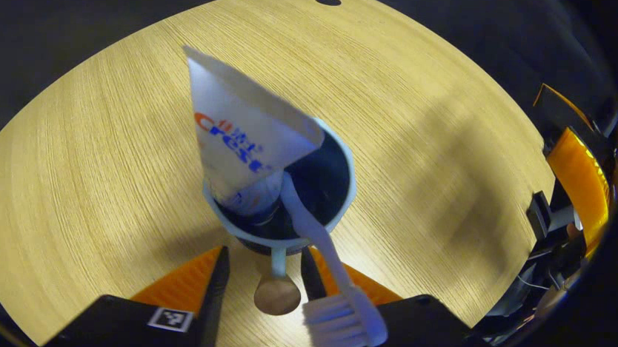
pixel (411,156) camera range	27.9 centimetres
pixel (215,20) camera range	31.3 centimetres
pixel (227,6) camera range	33.4 centimetres
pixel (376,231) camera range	24.1 centimetres
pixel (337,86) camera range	29.4 centimetres
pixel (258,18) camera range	32.6 centimetres
